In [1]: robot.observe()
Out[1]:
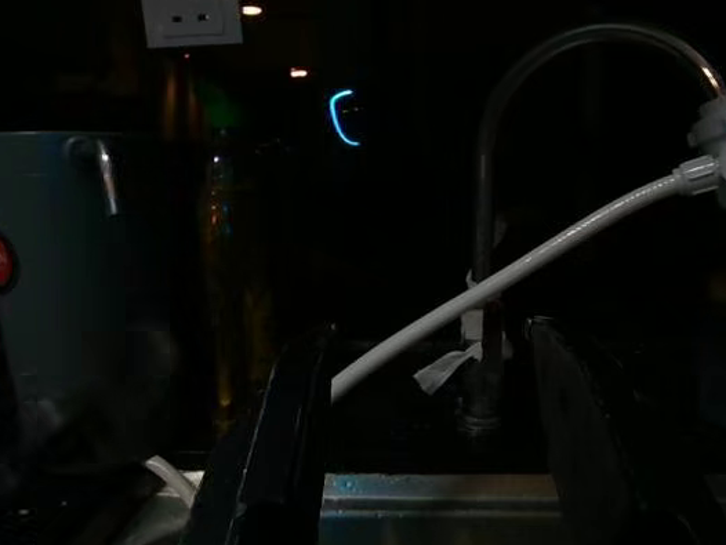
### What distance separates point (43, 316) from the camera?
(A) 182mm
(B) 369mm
(B) 369mm

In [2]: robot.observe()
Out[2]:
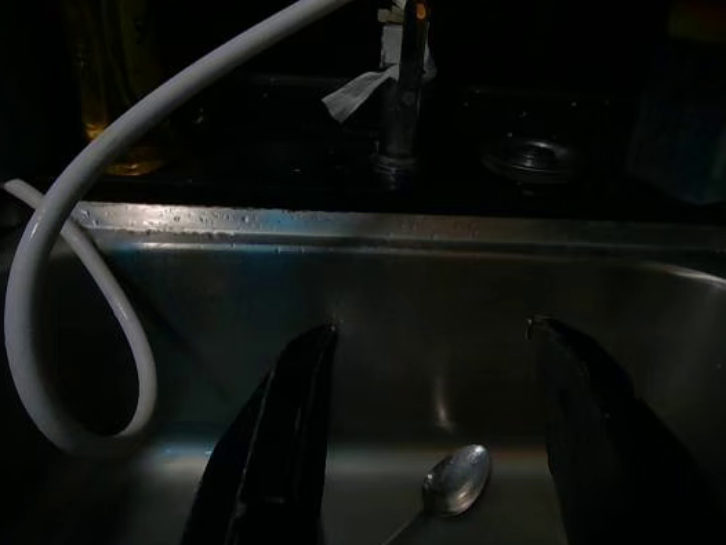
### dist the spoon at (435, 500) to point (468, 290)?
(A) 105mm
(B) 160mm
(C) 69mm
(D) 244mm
(B) 160mm

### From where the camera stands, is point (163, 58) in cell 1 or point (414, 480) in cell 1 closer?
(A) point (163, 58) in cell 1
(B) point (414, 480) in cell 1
(B) point (414, 480) in cell 1

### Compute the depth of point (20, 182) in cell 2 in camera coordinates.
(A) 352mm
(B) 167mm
(A) 352mm

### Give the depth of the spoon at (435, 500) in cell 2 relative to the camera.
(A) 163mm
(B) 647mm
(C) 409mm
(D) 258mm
(C) 409mm

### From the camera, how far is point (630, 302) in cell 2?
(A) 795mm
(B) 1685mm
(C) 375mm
(C) 375mm

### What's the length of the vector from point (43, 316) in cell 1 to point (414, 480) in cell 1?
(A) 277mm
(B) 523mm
(A) 277mm

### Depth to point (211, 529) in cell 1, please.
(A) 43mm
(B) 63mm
(B) 63mm

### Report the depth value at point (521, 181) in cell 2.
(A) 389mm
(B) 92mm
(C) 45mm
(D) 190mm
(A) 389mm

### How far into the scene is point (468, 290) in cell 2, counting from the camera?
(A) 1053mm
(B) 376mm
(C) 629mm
(B) 376mm

